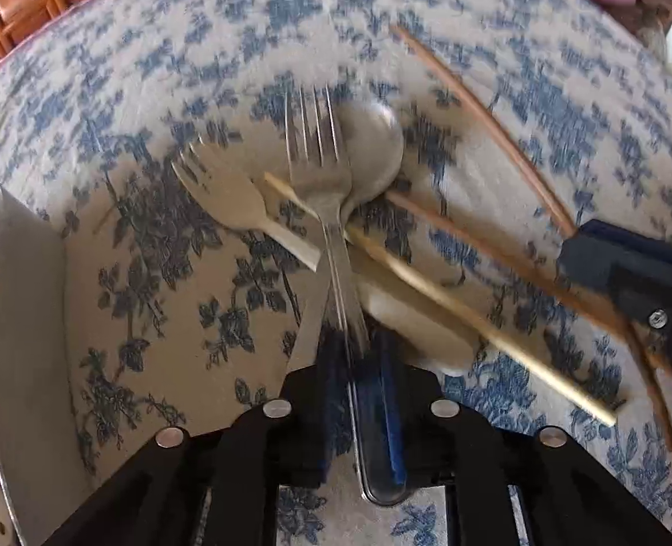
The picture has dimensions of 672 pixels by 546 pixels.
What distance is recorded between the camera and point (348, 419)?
121 millimetres

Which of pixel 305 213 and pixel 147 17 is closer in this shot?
pixel 305 213

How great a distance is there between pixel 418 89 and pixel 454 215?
0.085m

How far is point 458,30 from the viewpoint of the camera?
0.202 metres

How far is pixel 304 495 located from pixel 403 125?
17.6 centimetres

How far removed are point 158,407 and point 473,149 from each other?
0.190 metres

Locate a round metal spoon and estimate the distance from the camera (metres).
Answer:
(378, 145), 0.156 metres

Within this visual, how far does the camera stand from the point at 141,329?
0.455ft

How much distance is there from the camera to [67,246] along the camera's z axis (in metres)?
0.157

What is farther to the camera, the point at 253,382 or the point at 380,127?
the point at 380,127

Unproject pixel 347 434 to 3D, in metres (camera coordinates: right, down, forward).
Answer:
(0.003, 0.059, 0.120)

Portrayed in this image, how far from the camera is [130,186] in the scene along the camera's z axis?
0.167 metres

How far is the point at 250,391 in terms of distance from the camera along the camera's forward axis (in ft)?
0.420

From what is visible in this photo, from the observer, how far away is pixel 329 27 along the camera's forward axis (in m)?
0.207

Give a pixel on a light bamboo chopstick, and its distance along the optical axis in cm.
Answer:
[478, 317], 13.1 cm

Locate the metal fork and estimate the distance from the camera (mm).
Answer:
(319, 162), 155 mm

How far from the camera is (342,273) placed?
13.2 centimetres

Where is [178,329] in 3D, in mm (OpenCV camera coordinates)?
(-67, 24, 138)

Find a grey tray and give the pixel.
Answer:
(26, 300)

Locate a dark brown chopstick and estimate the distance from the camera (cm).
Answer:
(503, 138), 16.2 cm

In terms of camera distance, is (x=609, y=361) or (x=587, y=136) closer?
(x=609, y=361)

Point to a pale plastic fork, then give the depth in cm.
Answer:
[226,197], 15.8 cm

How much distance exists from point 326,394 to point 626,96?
296mm
